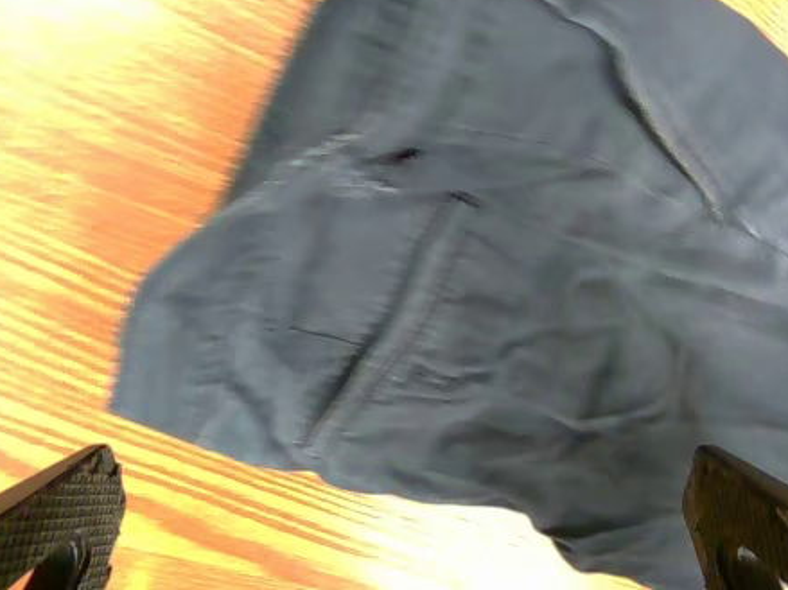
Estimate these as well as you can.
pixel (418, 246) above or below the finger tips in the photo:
above
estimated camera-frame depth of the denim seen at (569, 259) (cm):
25.4
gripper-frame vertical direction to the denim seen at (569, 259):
down
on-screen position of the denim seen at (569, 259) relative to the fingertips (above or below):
above
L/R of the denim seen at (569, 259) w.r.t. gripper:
right
